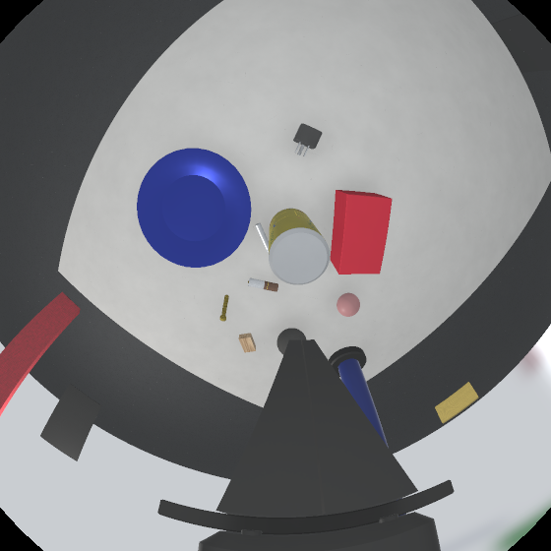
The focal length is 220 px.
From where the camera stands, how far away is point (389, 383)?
5.181 feet

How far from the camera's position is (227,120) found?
10.33 inches

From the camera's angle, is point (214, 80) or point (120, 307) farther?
point (120, 307)

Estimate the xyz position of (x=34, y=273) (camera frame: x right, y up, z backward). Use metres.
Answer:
(-1.905, 0.019, -1.033)

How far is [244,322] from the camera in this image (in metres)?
0.423

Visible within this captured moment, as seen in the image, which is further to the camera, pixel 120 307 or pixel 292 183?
pixel 120 307

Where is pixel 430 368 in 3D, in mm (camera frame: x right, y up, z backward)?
(1383, -830, -1546)

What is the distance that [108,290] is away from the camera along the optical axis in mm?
386

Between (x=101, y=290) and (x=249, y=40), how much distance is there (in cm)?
54.4

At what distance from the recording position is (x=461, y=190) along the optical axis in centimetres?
30.2

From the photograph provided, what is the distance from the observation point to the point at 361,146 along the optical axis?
0.281m

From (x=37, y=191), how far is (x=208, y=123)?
5.095 feet

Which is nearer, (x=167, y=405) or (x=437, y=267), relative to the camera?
(x=437, y=267)

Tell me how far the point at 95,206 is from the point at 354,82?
1.582ft

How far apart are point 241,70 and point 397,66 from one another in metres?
0.249

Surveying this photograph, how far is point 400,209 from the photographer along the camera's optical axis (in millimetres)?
325

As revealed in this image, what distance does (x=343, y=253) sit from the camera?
0.301 m
